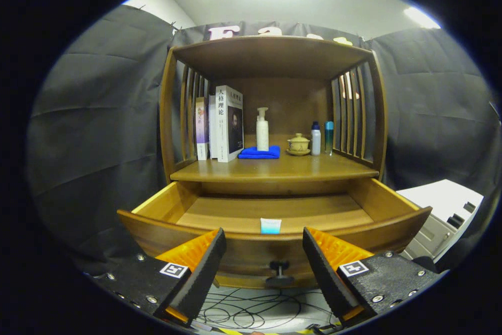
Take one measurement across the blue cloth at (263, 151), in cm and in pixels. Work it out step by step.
Physical size ≈ 13.1 cm
Edges: (241, 151), (279, 151)
Size in pixels = 279 - 241 = 38 px
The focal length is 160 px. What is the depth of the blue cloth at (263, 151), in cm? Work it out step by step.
Distance = focal length * physical size / size in pixels = 160 * 13.1 / 38 = 55.2 cm
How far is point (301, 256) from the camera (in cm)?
16.1
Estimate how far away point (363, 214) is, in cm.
35.3
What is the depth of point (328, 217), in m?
0.362
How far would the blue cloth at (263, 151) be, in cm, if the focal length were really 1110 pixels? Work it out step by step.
Distance = focal length * physical size / size in pixels = 1110 * 13.1 / 38 = 382.7 cm
